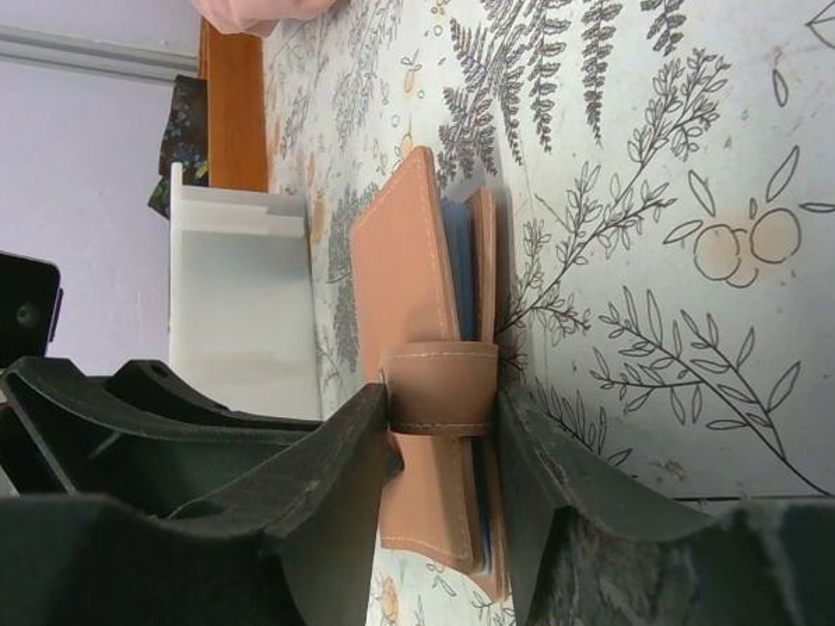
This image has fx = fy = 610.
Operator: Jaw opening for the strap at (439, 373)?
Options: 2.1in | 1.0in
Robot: 1.0in
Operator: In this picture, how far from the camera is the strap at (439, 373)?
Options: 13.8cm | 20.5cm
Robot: 13.8cm
